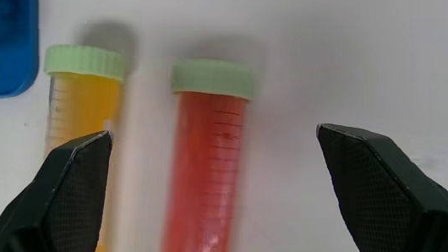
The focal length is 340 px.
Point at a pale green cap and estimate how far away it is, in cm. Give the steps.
Position in the image: (205, 76)
Edge pixels: (172, 74), (252, 82)
Size in pixels = √((252 - 172)² + (82 - 74)²) = 80 px
True size ≈ 3.2 cm
Distance = focal length · true size / size in pixels = 340 · 3.2 / 80 = 13.6 cm
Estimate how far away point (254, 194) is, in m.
0.15
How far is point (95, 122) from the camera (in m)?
0.15
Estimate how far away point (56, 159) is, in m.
0.07
